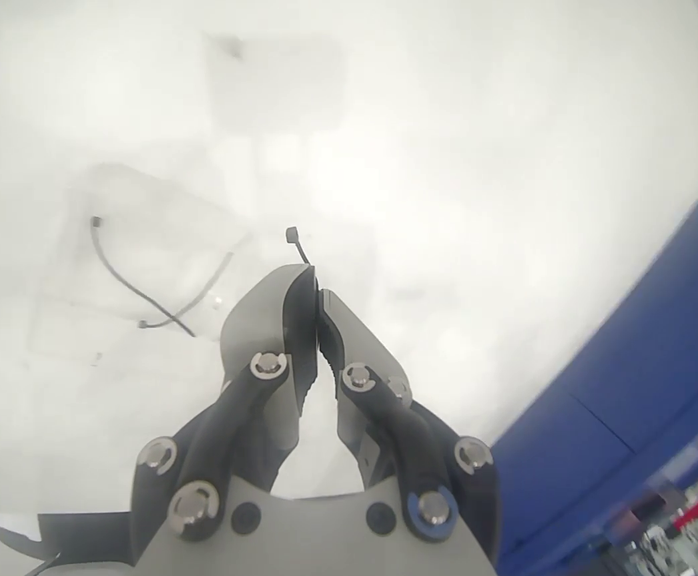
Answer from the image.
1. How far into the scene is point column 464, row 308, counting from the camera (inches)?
It's roughly 11.9 in from the lens.
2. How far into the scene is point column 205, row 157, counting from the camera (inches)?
It's roughly 6.5 in from the lens.
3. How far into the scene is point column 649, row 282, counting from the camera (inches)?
It's roughly 17.0 in from the lens.
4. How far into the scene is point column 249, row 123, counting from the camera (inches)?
It's roughly 6.5 in from the lens.
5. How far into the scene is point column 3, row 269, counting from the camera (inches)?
It's roughly 6.0 in from the lens.
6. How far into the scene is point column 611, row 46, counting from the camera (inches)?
It's roughly 8.5 in from the lens.
